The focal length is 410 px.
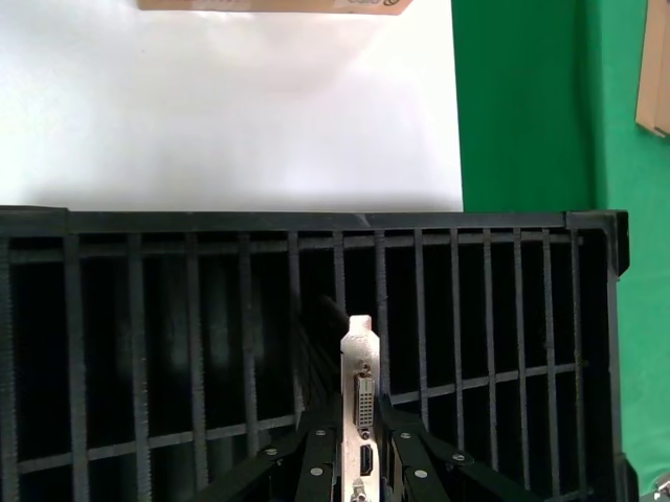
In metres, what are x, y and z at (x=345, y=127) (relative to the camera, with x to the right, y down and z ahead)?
(0.010, -0.148, 0.479)

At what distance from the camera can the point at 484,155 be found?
2.856 ft

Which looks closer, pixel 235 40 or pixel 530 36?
pixel 235 40

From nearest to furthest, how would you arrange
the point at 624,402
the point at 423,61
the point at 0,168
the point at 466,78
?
the point at 0,168 < the point at 423,61 < the point at 624,402 < the point at 466,78

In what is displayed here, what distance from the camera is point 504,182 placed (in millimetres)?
833

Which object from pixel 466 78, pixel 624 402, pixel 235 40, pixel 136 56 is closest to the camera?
pixel 136 56

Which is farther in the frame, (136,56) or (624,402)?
(624,402)

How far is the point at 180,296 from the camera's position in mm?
395

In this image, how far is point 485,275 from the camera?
1.311 feet

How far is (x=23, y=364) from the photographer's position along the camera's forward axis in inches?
11.59

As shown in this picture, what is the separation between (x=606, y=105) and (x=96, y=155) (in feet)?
2.429

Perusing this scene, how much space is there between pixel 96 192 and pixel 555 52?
0.760 m

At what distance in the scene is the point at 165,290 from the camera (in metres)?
0.391

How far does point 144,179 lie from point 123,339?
154 mm

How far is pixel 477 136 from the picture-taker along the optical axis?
87.8 cm

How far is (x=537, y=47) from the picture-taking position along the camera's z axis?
748mm

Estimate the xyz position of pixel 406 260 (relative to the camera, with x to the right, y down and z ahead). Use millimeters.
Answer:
(65, 7, 386)

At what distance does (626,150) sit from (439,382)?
1.871 ft

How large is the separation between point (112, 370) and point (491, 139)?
789 mm

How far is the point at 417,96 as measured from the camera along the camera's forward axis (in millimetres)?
516

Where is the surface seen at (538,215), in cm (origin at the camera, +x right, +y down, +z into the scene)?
(19.4, -3.6, 39.3)

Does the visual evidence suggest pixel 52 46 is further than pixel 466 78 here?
No

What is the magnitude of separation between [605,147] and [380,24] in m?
0.433
